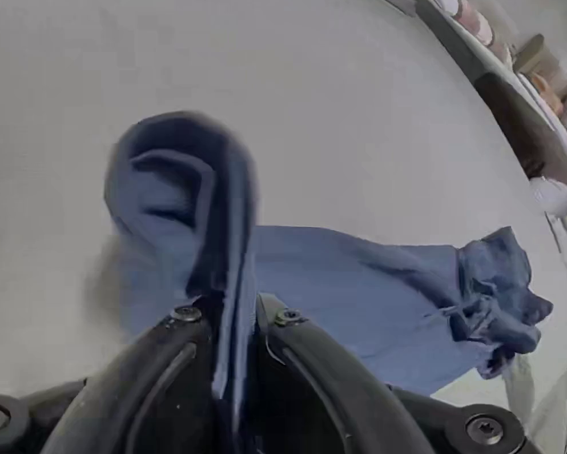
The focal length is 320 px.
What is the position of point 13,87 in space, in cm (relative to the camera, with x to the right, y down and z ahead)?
(-21.5, -10.1, 18.0)

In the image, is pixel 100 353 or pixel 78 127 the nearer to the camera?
pixel 100 353

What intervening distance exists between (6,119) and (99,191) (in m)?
0.10

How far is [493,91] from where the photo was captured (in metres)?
1.61

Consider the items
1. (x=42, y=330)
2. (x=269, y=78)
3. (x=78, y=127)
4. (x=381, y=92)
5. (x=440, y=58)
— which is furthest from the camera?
(x=440, y=58)

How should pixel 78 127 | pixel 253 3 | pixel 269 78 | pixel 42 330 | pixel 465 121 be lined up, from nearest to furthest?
pixel 42 330 → pixel 78 127 → pixel 269 78 → pixel 253 3 → pixel 465 121

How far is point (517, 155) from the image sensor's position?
1502mm

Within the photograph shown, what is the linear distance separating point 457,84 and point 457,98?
0.436 feet

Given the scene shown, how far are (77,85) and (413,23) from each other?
3.755 feet

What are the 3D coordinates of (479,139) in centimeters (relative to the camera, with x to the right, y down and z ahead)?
(46.6, -18.1, 66.1)

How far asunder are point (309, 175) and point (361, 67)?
30.4 centimetres

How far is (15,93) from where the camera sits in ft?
0.59

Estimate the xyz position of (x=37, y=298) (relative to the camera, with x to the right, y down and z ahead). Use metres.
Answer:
(-0.139, 0.049, 0.151)

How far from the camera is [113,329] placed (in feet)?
0.54

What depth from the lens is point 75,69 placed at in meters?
0.22

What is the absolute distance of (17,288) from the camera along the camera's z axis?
0.480 feet

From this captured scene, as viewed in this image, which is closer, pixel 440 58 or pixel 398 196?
pixel 398 196

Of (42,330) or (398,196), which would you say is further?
(398,196)

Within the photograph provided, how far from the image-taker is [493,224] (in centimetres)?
48.5

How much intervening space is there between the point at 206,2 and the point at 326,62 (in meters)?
0.20

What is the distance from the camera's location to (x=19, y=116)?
17.8 centimetres

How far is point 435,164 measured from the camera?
46.0 centimetres

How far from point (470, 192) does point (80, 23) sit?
0.59 meters
